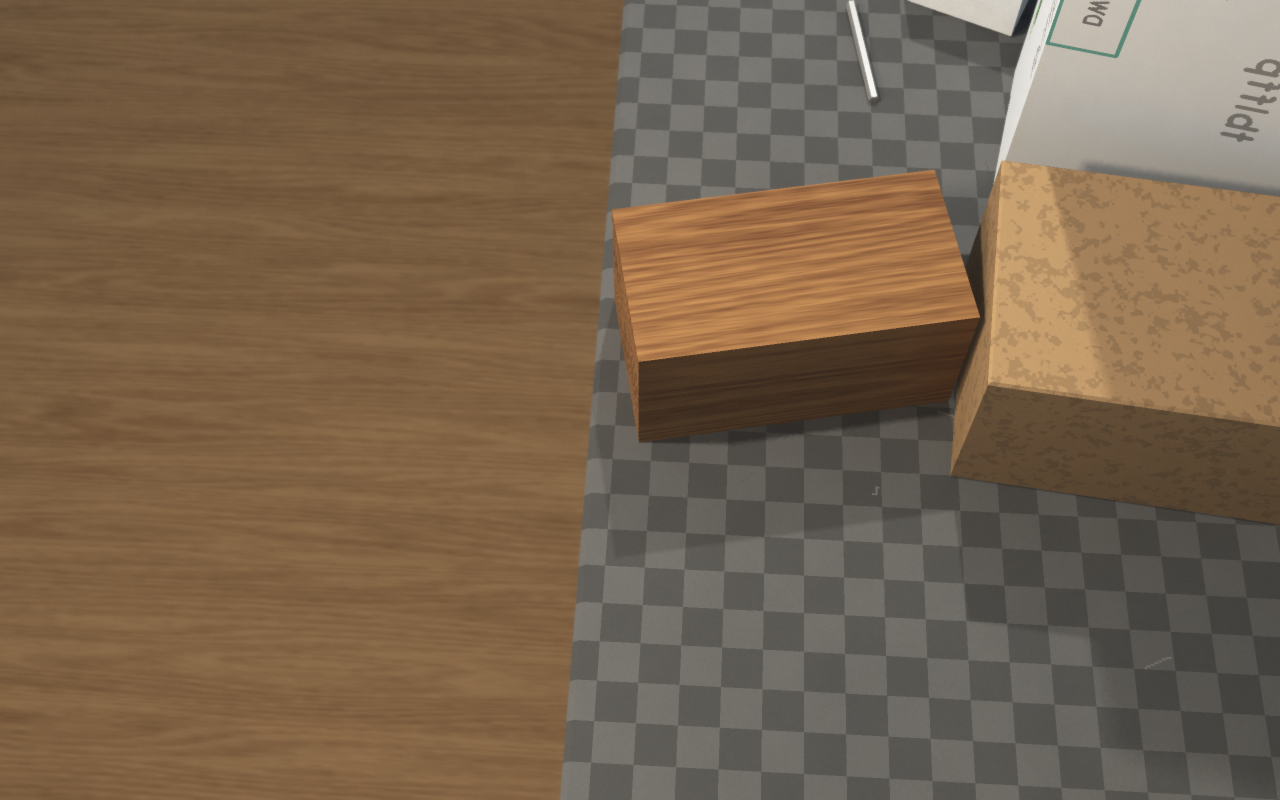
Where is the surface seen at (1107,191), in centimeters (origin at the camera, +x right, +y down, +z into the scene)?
(13.5, -6.0, 42.6)

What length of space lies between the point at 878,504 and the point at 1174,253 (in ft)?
0.361

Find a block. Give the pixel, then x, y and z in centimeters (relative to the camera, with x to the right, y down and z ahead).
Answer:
[790,304], at (4.2, -2.7, 41.7)

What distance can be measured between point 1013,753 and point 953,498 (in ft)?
0.254

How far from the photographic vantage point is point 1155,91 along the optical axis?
0.429 meters

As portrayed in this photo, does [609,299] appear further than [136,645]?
No

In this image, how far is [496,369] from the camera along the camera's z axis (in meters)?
1.518

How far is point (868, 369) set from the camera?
0.432 meters

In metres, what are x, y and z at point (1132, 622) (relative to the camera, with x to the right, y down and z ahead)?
(0.141, 0.064, 0.423)

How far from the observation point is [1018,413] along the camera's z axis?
0.406 metres

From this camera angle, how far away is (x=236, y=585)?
1.403 meters

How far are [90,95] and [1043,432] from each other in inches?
59.98

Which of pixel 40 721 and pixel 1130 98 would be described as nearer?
pixel 1130 98

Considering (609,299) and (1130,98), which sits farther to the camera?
(609,299)

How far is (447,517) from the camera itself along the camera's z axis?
1437 mm

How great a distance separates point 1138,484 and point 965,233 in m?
0.106

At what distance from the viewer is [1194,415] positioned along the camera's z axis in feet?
1.286

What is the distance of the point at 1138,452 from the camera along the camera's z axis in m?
0.414
